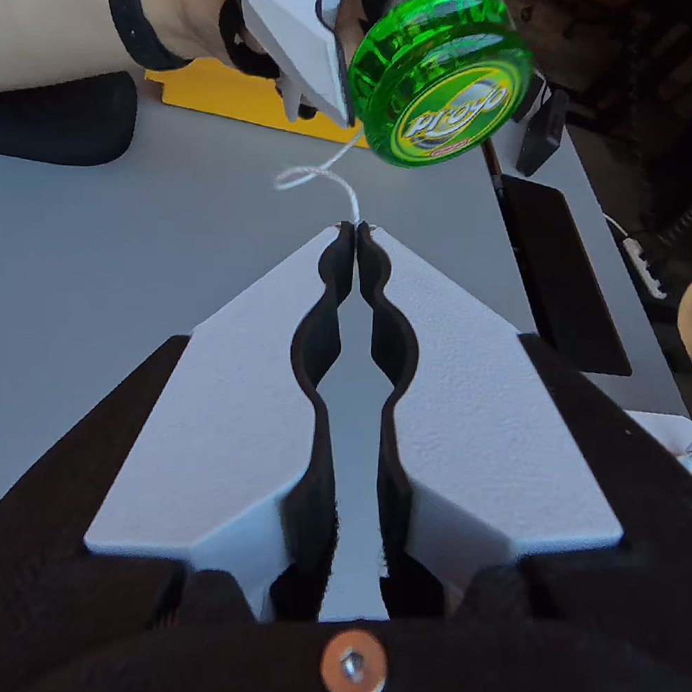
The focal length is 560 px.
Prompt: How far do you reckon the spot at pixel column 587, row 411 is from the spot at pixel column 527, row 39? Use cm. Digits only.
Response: 314.5

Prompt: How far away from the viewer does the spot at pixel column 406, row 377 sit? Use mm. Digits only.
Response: 89

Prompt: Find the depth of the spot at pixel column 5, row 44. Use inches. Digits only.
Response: 12.9

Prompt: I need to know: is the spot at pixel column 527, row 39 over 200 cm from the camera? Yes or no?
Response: Yes

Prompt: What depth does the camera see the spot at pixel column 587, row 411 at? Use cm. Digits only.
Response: 8.1

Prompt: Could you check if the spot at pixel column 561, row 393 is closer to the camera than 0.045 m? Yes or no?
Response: No

